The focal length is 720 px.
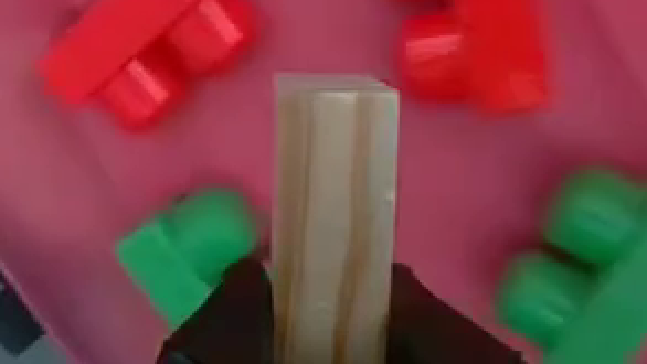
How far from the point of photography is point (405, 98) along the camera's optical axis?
0.757 ft

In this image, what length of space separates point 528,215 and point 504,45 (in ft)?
0.223

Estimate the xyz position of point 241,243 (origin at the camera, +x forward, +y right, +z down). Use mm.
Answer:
(236, -28, 20)

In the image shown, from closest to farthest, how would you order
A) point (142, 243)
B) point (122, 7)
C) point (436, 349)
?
1. point (436, 349)
2. point (122, 7)
3. point (142, 243)

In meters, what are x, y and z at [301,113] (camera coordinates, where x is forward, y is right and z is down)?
(0.080, -0.003, -0.008)

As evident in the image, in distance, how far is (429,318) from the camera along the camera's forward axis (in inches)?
3.37

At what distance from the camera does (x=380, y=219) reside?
0.083 metres

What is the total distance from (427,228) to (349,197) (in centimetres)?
16.7

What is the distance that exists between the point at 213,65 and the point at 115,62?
2.9 centimetres

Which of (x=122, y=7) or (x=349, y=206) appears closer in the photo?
(x=349, y=206)

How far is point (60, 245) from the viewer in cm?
25.8

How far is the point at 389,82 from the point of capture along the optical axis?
9.05 inches

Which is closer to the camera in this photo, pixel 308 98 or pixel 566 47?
pixel 308 98

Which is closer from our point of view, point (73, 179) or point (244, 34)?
point (244, 34)

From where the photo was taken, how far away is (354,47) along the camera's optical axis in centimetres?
22.9

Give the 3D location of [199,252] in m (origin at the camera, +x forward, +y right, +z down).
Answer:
(0.233, -0.041, 0.023)

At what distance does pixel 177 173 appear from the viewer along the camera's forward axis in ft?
0.831

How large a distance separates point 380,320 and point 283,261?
14 mm

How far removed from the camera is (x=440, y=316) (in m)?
0.087

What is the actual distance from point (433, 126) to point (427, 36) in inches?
1.58

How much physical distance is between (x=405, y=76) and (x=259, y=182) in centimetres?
6.8

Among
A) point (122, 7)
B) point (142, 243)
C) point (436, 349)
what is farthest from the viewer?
point (142, 243)

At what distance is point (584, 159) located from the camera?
22.9 centimetres
